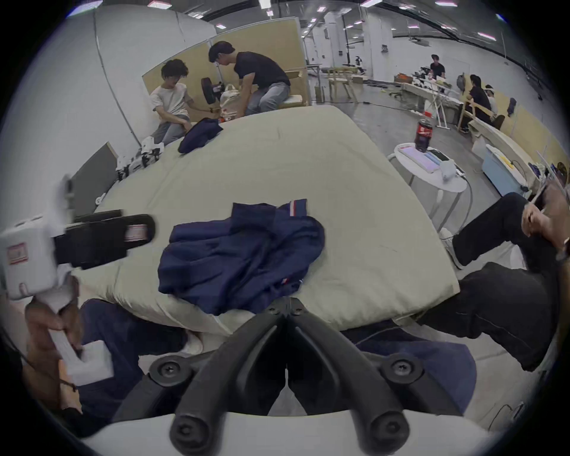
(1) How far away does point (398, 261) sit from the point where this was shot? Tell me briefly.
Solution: 253 millimetres.
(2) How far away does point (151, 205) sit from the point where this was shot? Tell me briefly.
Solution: 507 millimetres.
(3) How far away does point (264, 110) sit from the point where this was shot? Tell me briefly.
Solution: 1145 millimetres.
